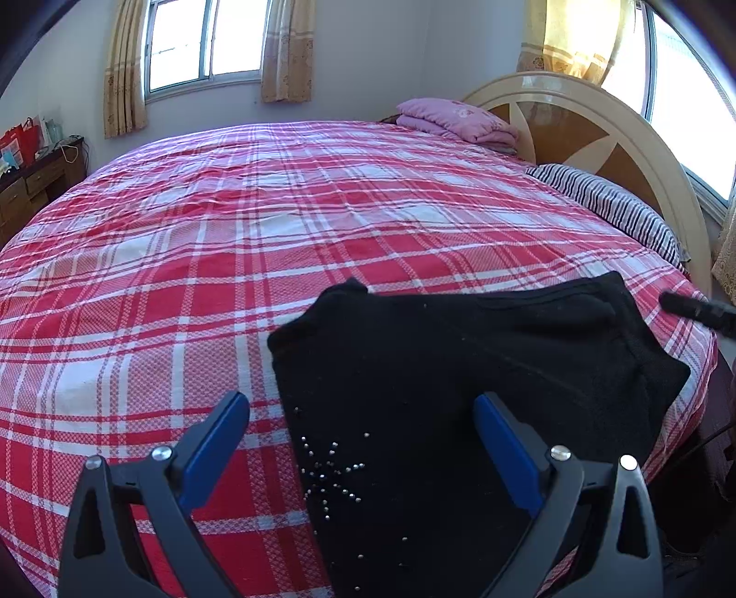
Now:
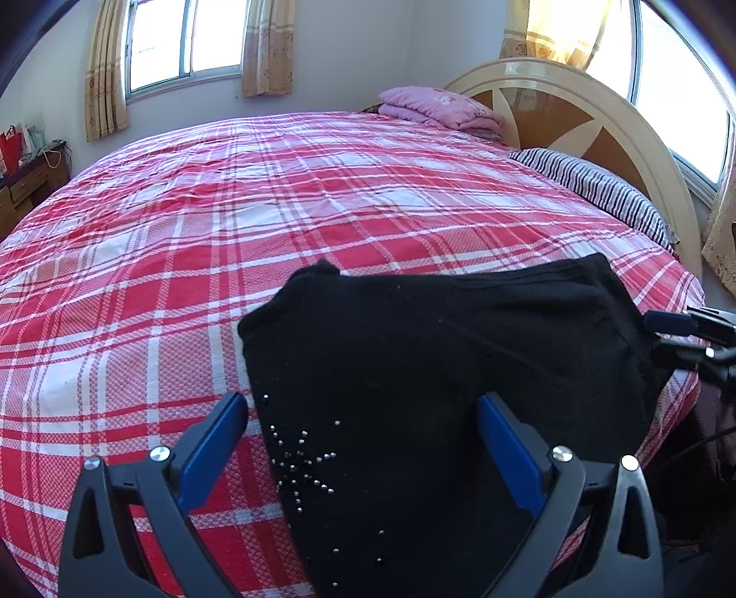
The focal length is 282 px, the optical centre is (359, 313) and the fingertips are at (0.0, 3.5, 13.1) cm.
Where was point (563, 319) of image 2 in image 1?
[578, 340]
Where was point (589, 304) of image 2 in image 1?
[604, 323]
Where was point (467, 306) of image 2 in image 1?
[490, 327]
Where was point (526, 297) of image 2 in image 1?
[546, 317]
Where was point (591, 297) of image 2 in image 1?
[606, 315]
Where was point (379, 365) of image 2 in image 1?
[409, 383]
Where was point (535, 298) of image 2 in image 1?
[554, 318]
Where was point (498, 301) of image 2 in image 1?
[520, 320]
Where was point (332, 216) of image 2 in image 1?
[355, 230]
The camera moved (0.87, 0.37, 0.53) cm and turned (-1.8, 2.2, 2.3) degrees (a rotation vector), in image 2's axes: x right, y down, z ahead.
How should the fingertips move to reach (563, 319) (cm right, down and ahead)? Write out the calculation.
Match in image 1: (578, 340)
Lens distortion: too large to triangulate
Depth by eye ≈ 14.0 cm
Right of the camera ≈ 12.5 cm
Down from the camera ≈ 0.3 cm
From the fingertips = (right, down, depth) − fingertips = (12.5, 0.3, 14.0) − (0.0, 3.5, 13.1) = (12.5, -3.2, 0.9) cm
Between the fingers? no
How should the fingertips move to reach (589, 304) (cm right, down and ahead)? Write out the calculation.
Match in image 1: (604, 323)
Lens distortion: too large to triangulate
Depth by eye ≈ 14.8 cm
Right of the camera ≈ 16.1 cm
Down from the camera ≈ -0.6 cm
From the fingertips = (right, down, depth) − fingertips = (16.1, -0.6, 14.8) − (0.0, 3.5, 13.1) = (16.1, -4.1, 1.7) cm
Between the fingers? no
